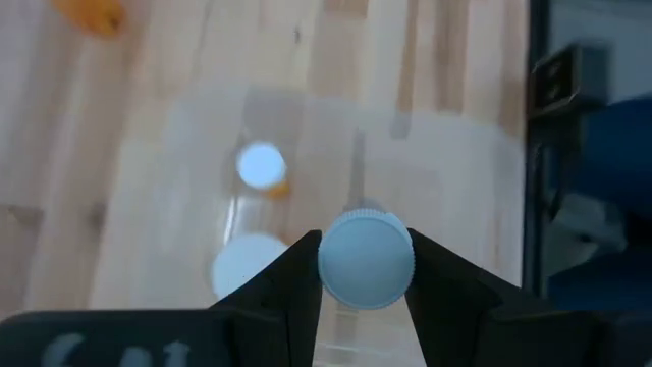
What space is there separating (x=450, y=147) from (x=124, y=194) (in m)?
0.26

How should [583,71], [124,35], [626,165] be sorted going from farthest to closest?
[626,165] > [124,35] > [583,71]

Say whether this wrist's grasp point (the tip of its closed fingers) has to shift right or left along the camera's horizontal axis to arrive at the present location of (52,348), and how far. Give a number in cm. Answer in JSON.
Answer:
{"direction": "left", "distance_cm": 4.2}

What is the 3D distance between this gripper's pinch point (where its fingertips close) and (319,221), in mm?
145

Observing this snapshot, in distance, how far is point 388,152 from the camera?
0.26m

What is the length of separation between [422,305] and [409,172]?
0.618 ft

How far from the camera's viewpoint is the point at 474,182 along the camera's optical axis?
0.27 meters

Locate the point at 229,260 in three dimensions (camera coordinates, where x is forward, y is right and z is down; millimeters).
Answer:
(170, -51, 38)

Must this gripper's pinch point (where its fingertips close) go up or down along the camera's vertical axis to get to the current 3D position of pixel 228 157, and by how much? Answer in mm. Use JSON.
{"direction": "up", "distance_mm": 42}

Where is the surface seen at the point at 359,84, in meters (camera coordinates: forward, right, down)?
(0.270, 0.025, -0.084)

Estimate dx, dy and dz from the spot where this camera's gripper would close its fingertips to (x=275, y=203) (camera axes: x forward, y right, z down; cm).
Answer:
(14.3, -5.1, -0.7)

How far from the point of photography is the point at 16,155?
0.806 ft

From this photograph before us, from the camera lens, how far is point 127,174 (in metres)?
0.25

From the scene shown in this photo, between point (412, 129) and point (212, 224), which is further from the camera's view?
point (412, 129)

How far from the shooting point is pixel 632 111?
1.822 ft

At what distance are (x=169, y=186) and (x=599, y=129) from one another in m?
0.65

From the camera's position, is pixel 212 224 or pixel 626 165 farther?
pixel 626 165

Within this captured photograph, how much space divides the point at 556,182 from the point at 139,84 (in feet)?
1.11

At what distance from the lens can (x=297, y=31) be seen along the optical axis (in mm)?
270

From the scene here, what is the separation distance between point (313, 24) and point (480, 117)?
0.16m

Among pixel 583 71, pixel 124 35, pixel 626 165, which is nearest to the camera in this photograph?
pixel 583 71

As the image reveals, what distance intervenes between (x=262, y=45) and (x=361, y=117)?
3.90 inches

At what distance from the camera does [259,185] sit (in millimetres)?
186

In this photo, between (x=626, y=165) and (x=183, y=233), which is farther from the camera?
(x=626, y=165)

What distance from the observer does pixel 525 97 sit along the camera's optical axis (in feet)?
0.91

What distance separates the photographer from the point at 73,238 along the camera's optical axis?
0.24 m

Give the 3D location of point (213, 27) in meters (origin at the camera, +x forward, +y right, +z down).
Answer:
(0.265, -0.094, -0.130)
